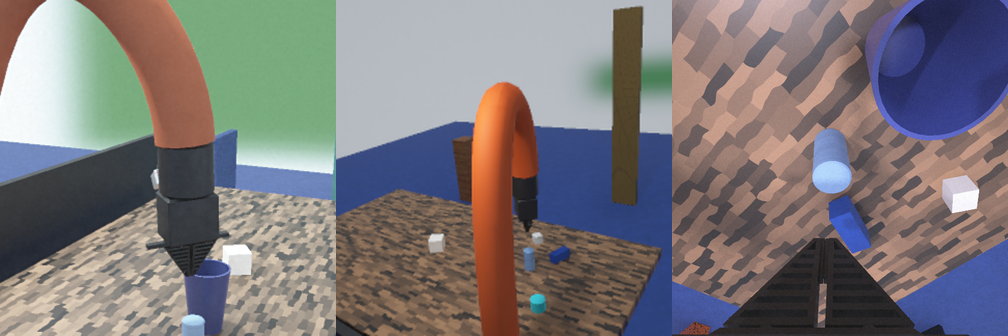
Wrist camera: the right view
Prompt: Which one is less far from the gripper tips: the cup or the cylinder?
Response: Closer one's the cylinder.

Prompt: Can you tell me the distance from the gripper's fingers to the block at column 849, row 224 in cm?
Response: That's about 13.4 centimetres.

